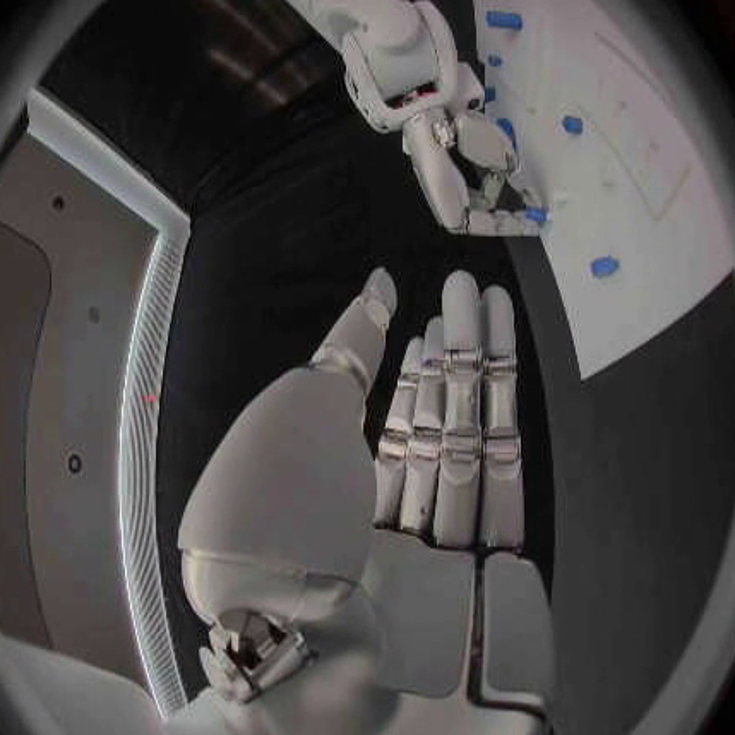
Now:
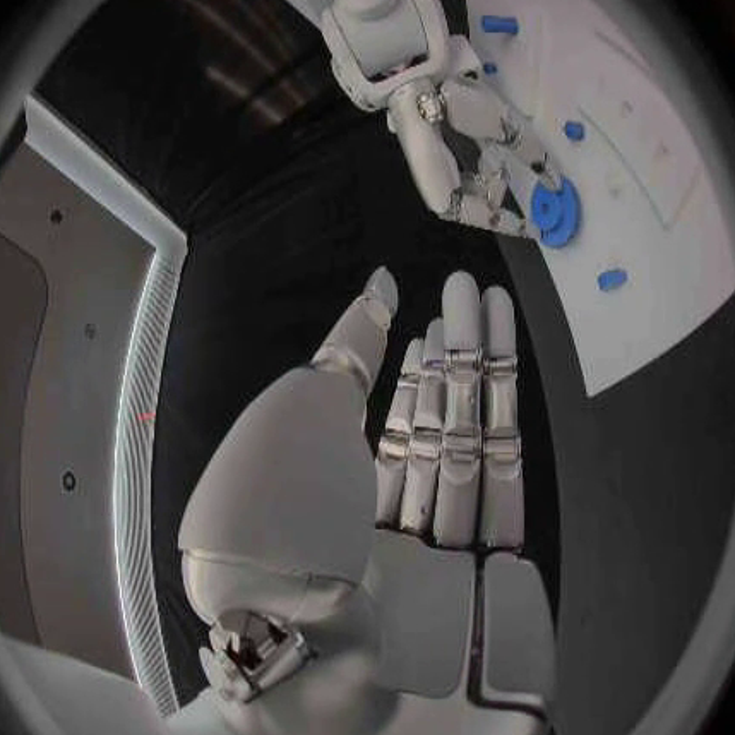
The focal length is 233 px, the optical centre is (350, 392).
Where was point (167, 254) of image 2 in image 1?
[170, 236]
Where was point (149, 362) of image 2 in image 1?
[153, 344]
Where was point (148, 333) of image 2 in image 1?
[151, 316]
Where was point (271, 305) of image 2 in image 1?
[275, 287]
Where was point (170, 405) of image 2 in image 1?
[174, 387]
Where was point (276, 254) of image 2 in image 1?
[280, 236]
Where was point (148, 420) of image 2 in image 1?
[153, 401]
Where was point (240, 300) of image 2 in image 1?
[244, 282]
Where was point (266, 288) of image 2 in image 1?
[270, 270]
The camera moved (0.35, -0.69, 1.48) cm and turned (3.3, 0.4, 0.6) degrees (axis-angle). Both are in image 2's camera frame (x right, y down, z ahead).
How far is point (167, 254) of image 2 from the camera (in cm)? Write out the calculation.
In image 1: (170, 236)
Lens distortion: too large to triangulate
Estimated depth ~ 116.9 cm
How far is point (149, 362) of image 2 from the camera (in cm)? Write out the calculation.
In image 1: (153, 344)
Lens distortion: too large to triangulate
Estimated depth ~ 104.6 cm
